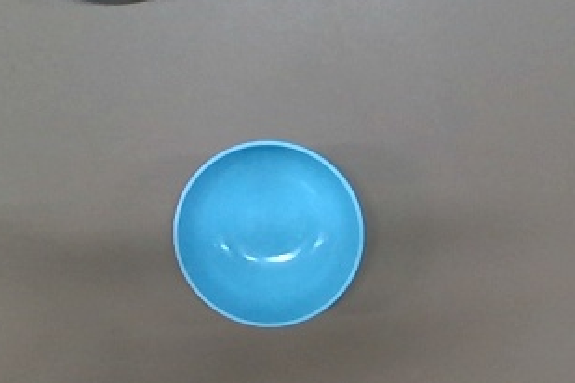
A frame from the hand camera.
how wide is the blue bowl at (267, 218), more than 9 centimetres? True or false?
True

